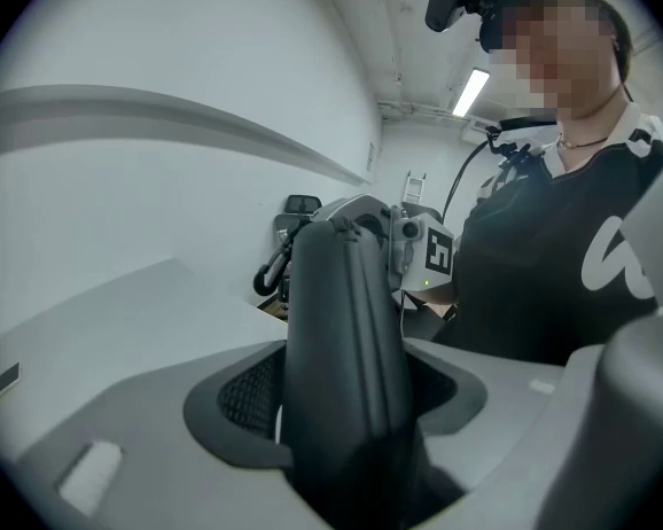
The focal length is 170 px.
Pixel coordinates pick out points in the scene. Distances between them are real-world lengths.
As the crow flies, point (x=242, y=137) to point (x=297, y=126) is 413 millimetres.
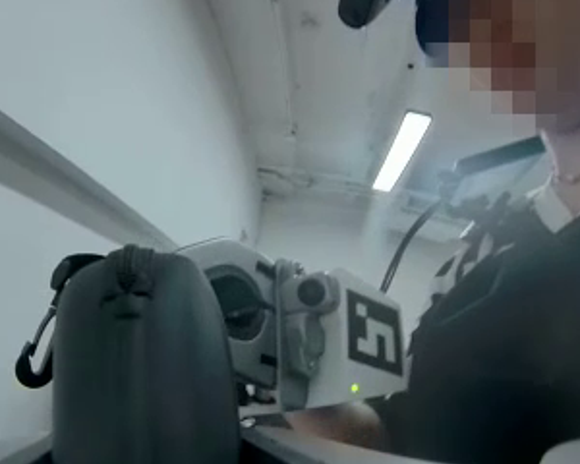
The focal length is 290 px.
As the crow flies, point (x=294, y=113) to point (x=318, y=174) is 943 millimetres.
